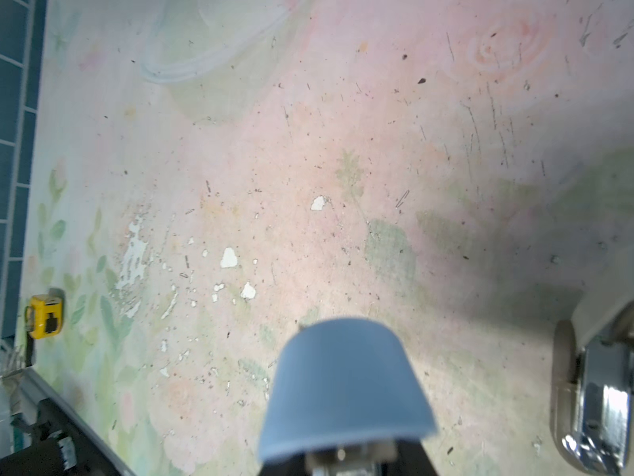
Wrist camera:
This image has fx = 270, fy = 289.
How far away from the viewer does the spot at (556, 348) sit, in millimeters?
I'd estimate 121 mm.
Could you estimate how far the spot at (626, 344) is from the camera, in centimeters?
Maybe 9.7 cm.
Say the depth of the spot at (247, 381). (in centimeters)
Depth: 22.9 cm.
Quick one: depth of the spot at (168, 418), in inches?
The camera is 11.1 in from the spot at (168, 418).
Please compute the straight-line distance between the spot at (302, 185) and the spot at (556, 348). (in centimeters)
The distance is about 18.0 cm.
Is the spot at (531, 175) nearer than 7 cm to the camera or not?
no
